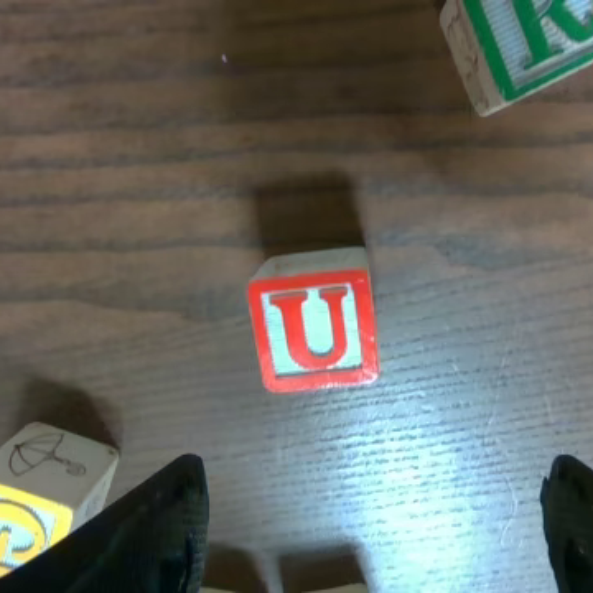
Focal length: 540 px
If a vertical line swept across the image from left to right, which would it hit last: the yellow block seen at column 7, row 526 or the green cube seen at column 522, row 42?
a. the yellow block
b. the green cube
b
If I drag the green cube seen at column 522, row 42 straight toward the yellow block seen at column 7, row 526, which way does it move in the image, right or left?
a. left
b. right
a
